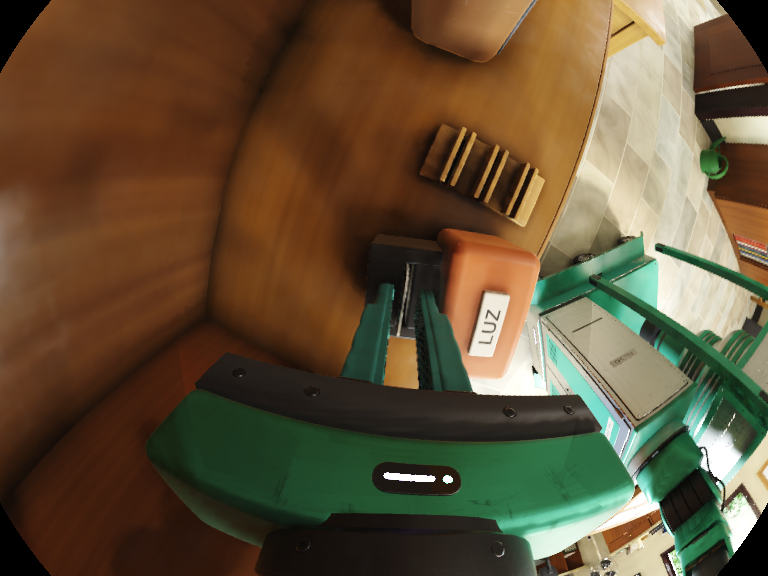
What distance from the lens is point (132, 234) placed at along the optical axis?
0.143 m

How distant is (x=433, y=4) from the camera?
11.1cm

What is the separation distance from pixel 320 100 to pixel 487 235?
216 mm

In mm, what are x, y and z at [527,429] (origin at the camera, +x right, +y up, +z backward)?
(41, -40, -60)

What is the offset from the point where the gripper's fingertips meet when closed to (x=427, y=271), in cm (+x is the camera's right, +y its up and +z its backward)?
(1.8, 2.3, 0.0)

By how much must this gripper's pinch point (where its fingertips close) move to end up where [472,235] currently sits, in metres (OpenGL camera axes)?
(0.058, 0.054, -0.004)

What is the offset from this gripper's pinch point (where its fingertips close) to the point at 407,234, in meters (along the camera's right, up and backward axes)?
(0.007, 0.063, -0.051)

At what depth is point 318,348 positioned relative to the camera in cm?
30.9

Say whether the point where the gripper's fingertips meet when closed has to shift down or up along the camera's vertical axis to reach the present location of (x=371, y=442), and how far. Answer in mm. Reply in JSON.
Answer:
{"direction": "down", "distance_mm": 26}

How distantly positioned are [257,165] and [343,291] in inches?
6.68

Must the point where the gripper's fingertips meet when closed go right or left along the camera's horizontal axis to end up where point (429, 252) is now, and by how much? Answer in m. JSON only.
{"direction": "right", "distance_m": 0.019}

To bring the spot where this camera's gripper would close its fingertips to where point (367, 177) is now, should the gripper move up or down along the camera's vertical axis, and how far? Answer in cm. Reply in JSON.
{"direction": "up", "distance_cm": 11.7}

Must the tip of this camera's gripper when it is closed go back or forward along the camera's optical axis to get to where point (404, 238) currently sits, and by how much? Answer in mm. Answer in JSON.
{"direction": "forward", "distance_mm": 40}

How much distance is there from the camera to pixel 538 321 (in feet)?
2.704

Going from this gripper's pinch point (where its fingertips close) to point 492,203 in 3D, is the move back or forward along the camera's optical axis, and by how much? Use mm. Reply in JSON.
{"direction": "forward", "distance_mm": 24}

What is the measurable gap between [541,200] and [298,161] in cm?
25.5

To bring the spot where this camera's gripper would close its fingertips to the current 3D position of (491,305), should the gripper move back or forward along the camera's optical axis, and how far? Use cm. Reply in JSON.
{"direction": "back", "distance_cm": 3.8}

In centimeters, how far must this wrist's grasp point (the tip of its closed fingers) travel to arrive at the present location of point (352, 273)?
8.7

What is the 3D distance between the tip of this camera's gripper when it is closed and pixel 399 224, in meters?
0.087

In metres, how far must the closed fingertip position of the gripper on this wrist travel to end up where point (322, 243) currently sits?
0.114
